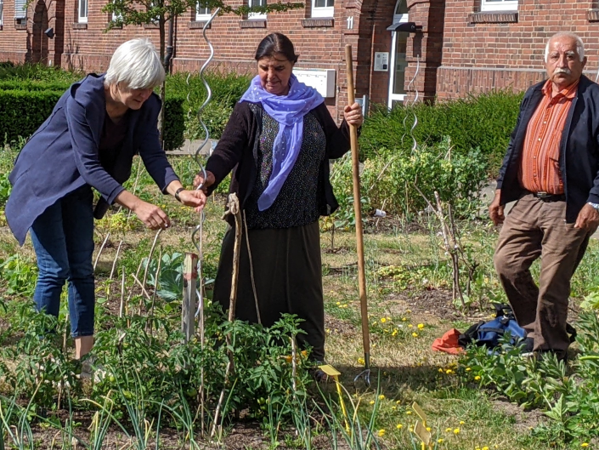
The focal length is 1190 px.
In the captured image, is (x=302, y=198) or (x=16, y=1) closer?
(x=302, y=198)

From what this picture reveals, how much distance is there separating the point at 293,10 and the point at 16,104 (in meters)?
5.62

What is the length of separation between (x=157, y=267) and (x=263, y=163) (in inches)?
29.4

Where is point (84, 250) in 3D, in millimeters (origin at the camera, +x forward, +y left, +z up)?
(5215, 949, -113)

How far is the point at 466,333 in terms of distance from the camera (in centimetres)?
671

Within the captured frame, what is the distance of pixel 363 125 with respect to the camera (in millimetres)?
16105

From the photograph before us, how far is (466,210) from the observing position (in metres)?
10.3

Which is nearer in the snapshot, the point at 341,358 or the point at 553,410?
the point at 553,410

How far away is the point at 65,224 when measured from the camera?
5.24m

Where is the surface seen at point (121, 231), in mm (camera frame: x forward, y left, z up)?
(9781, 1468, -57)

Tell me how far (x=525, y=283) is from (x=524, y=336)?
0.91ft

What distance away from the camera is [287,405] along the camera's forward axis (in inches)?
192

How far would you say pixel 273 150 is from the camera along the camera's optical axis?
5.55 m

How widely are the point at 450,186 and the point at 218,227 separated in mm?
2024

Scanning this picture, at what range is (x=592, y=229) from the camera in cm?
618

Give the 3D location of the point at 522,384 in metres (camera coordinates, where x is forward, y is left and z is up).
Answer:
(5.73, -1.04, -0.75)

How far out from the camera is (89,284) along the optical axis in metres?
5.21

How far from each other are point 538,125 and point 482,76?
1024 centimetres

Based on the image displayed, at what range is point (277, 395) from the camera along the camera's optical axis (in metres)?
4.97

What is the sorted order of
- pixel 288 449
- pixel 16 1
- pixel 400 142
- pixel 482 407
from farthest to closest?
pixel 16 1, pixel 400 142, pixel 482 407, pixel 288 449

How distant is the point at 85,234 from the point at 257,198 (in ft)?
2.77

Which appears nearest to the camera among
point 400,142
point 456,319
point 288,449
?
point 288,449

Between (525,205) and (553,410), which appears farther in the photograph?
(525,205)
